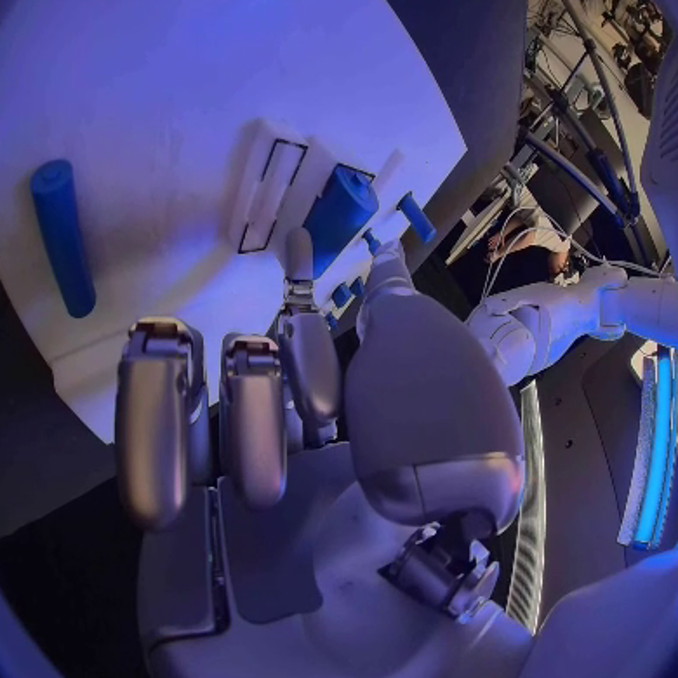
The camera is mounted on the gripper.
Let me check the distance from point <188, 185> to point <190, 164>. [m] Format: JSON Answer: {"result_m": 0.008}
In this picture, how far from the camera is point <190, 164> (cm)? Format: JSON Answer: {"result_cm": 7.0}
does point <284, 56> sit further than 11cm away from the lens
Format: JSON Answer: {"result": false}
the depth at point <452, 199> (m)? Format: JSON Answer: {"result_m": 0.367}
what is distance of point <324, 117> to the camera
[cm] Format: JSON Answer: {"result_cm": 9.5}
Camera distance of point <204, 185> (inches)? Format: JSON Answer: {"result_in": 3.2}
